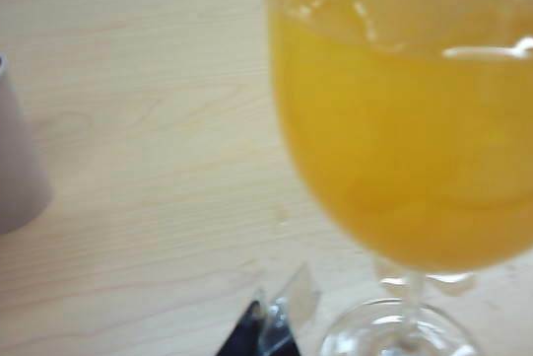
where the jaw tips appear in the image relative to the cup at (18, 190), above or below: below
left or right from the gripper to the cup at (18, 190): left
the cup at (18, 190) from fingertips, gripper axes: left 16.5 cm; down 7.7 cm; forward 15.4 cm
